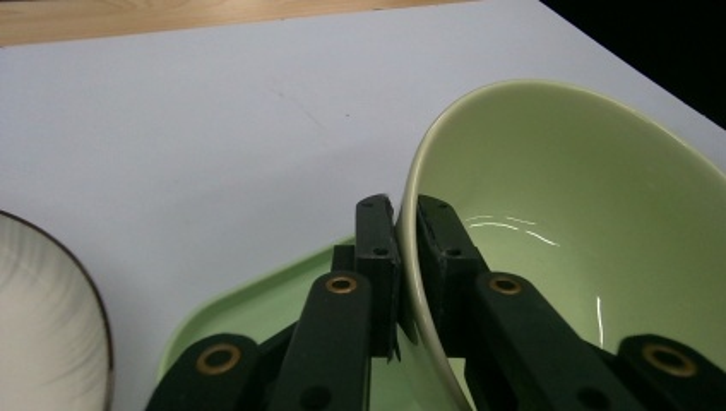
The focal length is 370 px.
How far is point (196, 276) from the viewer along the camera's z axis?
0.18 meters

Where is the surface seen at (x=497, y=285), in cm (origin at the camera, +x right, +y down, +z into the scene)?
(2.6, 1.5, 7.2)

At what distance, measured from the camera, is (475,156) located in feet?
0.52

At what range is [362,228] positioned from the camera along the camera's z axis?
0.295 ft

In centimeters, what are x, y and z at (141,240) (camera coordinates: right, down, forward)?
(-11.3, 1.8, 18.9)

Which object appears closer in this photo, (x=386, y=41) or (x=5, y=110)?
(x=5, y=110)

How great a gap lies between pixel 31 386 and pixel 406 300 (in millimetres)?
157

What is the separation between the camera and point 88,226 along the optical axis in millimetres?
187

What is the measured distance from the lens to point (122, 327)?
0.16 metres

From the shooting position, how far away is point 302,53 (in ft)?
1.04

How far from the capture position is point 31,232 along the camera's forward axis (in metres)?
0.15

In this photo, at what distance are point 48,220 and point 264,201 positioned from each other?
0.11 meters

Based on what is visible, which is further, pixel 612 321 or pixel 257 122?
pixel 257 122

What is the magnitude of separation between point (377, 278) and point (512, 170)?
11.5cm

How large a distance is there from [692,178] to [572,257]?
5.6 cm

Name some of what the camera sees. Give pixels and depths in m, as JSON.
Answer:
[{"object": "plate", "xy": [47, 326], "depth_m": 0.150}]

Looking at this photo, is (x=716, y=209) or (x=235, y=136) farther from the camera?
(x=235, y=136)

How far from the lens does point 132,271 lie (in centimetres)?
17.9
